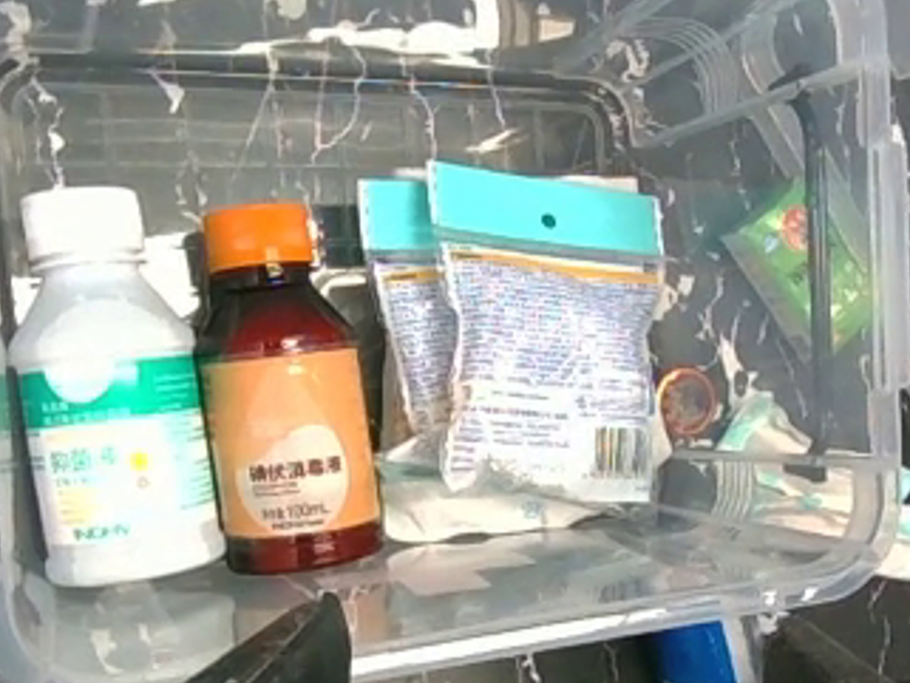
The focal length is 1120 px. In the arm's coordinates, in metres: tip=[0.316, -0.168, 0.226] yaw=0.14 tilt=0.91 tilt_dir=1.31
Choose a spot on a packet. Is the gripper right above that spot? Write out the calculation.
Packet: pixel (548, 262)
Spot straight below the gripper: (281, 531)
Offset right in the picture ≈ 0.079 m
Offset up in the picture ≈ 0.077 m
Picture right, in the arm's axes = (cos(yaw), sin(yaw)) = (cos(0.14), sin(0.14)) = (0.990, 0.140)
Picture up, in the arm's axes = (-sin(yaw), cos(yaw)) = (-0.140, 0.990)
Move = offset right × picture right + offset up × picture up = 0.079 × (0.990, 0.140) + 0.077 × (-0.140, 0.990) = (0.067, 0.087) m
Target = tip + move = (0.316, -0.168) + (0.067, 0.087) = (0.383, -0.081) m
Distance to move = √(0.067² + 0.087²) = 0.110 m
Lined up (within 0.02 m)? 0.110 ≥ 0.02, so no
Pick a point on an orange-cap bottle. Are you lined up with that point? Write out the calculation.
Orange-cap bottle: pixel (279, 352)
Spot straight below the gripper: (281, 531)
Offset right in the picture ≈ -0.001 m
Offset up in the picture ≈ 0.047 m
Picture right, in the arm's axes = (cos(yaw), sin(yaw)) = (cos(0.14), sin(0.14)) = (0.990, 0.140)
Picture up, in the arm's axes = (-sin(yaw), cos(yaw)) = (-0.140, 0.990)
Move = offset right × picture right + offset up × picture up = -0.001 × (0.990, 0.140) + 0.047 × (-0.140, 0.990) = (-0.008, 0.046) m
Target = tip + move = (0.316, -0.168) + (-0.008, 0.046) = (0.308, -0.122) m
Distance to move = √((-0.008)² + 0.046²) = 0.047 m
Lined up (within 0.02 m)? 0.047 ≥ 0.02, so no
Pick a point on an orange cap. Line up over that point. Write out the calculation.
Orange cap: pixel (253, 233)
Spot straight below the gripper: (281, 531)
Offset right in the picture ≈ -0.005 m
Offset up in the picture ≈ 0.078 m
Picture right, in the arm's axes = (cos(yaw), sin(yaw)) = (cos(0.14), sin(0.14)) = (0.990, 0.140)
Picture up, in the arm's axes = (-sin(yaw), cos(yaw)) = (-0.140, 0.990)
Move = offset right × picture right + offset up × picture up = -0.005 × (0.990, 0.140) + 0.078 × (-0.140, 0.990) = (-0.016, 0.077) m
Target = tip + move = (0.316, -0.168) + (-0.016, 0.077) = (0.300, -0.091) m
Distance to move = √((-0.016)² + 0.077²) = 0.079 m
Lined up already (within 0.02 m)? 0.079 ≥ 0.02, so no
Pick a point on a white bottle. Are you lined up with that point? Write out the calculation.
White bottle: pixel (103, 352)
Spot straight below the gripper: (281, 531)
Offset right in the picture ≈ -0.044 m
Offset up in the picture ≈ 0.046 m
Picture right, in the arm's axes = (cos(yaw), sin(yaw)) = (cos(0.14), sin(0.14)) = (0.990, 0.140)
Picture up, in the arm's axes = (-sin(yaw), cos(yaw)) = (-0.140, 0.990)
Move = offset right × picture right + offset up × picture up = -0.044 × (0.990, 0.140) + 0.046 × (-0.140, 0.990) = (-0.050, 0.039) m
Target = tip + move = (0.316, -0.168) + (-0.050, 0.039) = (0.266, -0.129) m
Distance to move = √((-0.050)² + 0.039²) = 0.063 m
Lined up (within 0.02 m)? 0.063 ≥ 0.02, so no
